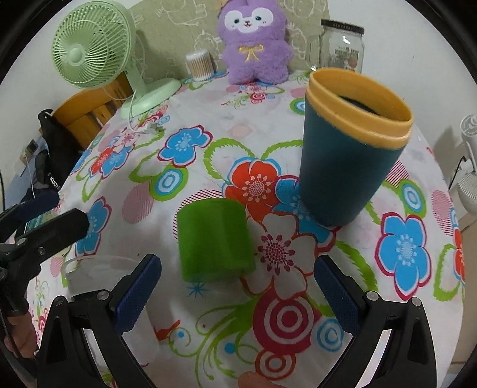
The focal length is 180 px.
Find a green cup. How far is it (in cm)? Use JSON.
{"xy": [213, 239], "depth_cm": 10.7}
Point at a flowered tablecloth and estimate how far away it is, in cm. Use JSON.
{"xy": [208, 119], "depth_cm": 25.5}
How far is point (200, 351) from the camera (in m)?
0.11
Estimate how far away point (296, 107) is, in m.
0.24
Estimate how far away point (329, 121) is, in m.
0.07
